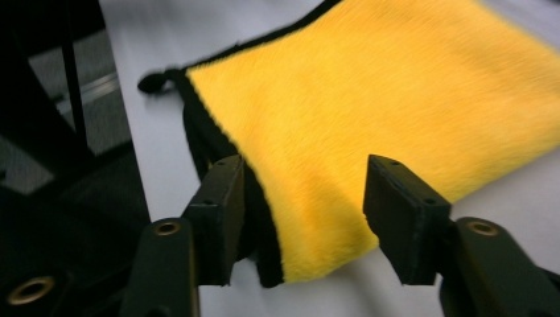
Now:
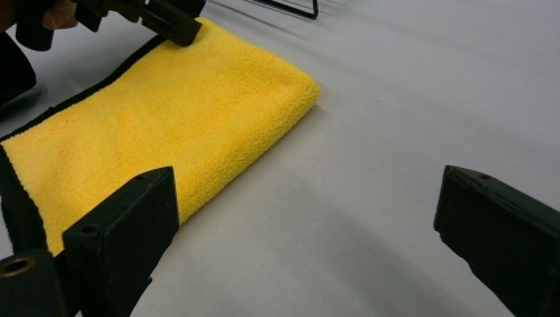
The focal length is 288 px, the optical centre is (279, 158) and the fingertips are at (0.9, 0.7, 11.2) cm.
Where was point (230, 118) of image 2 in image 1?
[474, 120]
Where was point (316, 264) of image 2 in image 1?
out of view
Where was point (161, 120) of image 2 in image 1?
[375, 96]
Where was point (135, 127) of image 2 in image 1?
[341, 96]
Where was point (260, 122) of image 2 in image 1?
[523, 137]
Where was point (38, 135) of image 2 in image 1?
[223, 73]
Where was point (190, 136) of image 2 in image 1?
[418, 129]
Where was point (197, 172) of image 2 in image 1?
[438, 181]
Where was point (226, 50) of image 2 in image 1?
[474, 26]
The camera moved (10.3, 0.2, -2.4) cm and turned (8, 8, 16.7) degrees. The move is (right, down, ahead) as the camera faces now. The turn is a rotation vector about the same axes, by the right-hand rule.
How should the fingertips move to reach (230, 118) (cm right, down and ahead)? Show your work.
Same point in image 1: (474, 120)
Lens distortion: small
Without the rotation = (474, 120) rotated by (-8, -8, -16.7) degrees = (406, 118)
Parallax in x = 406 - 230 = 176 px
Pixels from centre = 406 - 279 = 127 px
Depth = (focal length * move right - pixels from centre * move ahead) / parallax = (288 * 10.3 - 127 * (-2.4)) / 176 = (2966.4 - (-304.8)) / 176 = 3271.2 / 176 = 18.6 cm
Right of the camera = (x - centre x) * depth / focal length = (230 - 279) * 18.6 / 288 = -3.2 cm
Down from the camera = (y - centre y) * depth / focal length = (118 - 158) * 18.6 / 288 = -2.6 cm
From the fingertips = (right, down, depth) - fingertips = (-3.2, -2.6, 18.6) - (0.9, 0.7, 11.2) = (-4.1, -3.3, 7.4) cm
Between the fingers? no
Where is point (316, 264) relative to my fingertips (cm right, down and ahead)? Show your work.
Same point in image 1: out of view, so can't triangulate
Depth by eye ~ 14.1 cm
Right of the camera = (x - centre x) * depth / focal length = (316 - 279) * 14.1 / 288 = 1.8 cm
Down from the camera = (y - centre y) * depth / focal length = (264 - 158) * 14.1 / 288 = 5.2 cm
From the fingertips = (right, down, depth) - fingertips = (1.8, 5.2, 14.1) - (0.9, 0.7, 11.2) = (0.9, 4.5, 2.9) cm
Between the fingers? no
